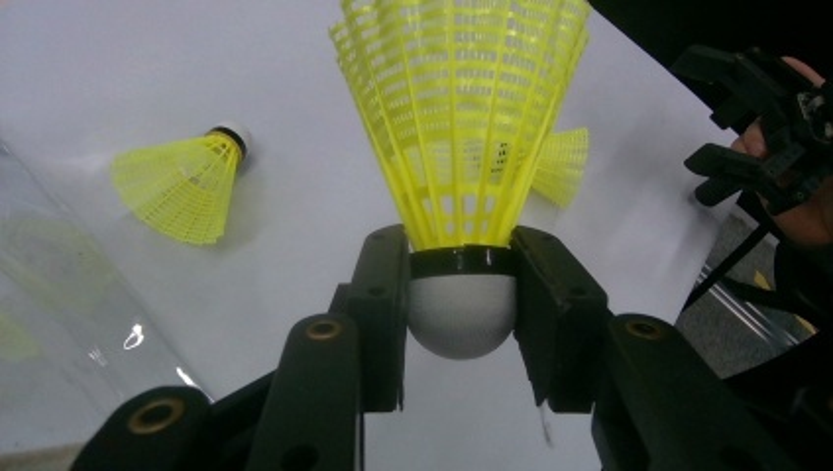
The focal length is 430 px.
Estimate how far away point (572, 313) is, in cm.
7.0
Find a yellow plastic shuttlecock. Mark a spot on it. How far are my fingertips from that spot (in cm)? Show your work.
Where the fingertips would meet: at (456, 260), depth ~ 11.2 cm
Yellow plastic shuttlecock: at (175, 175), depth ~ 25.3 cm
Forward = object depth - fingertip depth = 25.3 - 11.2 = 14.1 cm
Right of the fingertips ~ -15.4 cm
Down from the fingertips ~ -4.2 cm
Straight-line distance = sqrt(forward**2 + right**2 + down**2) = sqrt(14.1**2 + (-15.4)**2 + (-4.2)**2) = 21.3 cm
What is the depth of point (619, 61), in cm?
47.4
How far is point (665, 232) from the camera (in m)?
0.385
